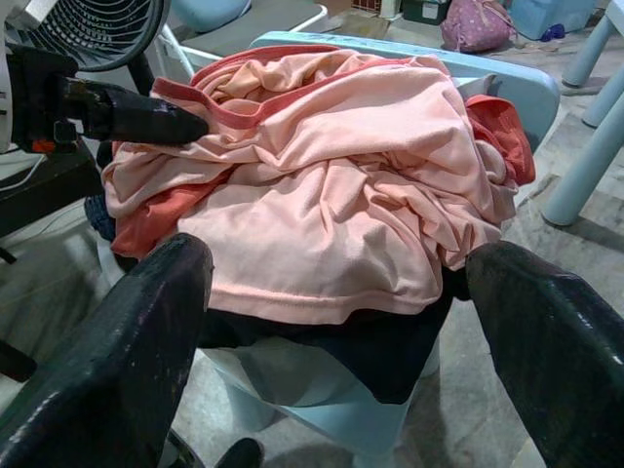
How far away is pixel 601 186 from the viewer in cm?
110.2

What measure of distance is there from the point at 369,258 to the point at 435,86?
0.515 feet

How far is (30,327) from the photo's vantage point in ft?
3.436

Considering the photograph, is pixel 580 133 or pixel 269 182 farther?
pixel 580 133

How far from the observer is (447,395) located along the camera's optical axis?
0.812 metres

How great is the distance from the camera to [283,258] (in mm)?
238

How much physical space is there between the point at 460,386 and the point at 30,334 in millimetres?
1077

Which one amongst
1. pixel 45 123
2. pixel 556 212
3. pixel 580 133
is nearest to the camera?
pixel 45 123

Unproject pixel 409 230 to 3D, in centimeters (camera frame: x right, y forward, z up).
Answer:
(6.4, 25.7, 0.0)

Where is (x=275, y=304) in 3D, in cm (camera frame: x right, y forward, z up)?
(-2.2, 23.2, -4.4)

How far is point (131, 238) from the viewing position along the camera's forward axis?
27.7 cm

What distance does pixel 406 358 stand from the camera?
0.893ft

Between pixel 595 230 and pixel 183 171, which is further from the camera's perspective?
pixel 595 230

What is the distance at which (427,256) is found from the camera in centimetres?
25.9

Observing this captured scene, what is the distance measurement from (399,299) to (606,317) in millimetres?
194

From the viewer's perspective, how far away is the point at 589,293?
6.9 cm

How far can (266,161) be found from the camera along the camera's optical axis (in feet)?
0.952

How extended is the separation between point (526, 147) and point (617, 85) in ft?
3.720

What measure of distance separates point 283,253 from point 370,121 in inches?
4.71

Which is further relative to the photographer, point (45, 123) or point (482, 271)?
point (45, 123)

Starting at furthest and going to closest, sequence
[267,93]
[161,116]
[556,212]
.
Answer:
[556,212] > [267,93] > [161,116]

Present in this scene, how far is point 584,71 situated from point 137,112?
5.286 feet

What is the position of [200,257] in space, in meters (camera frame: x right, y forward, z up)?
(-0.026, 0.092, -0.006)
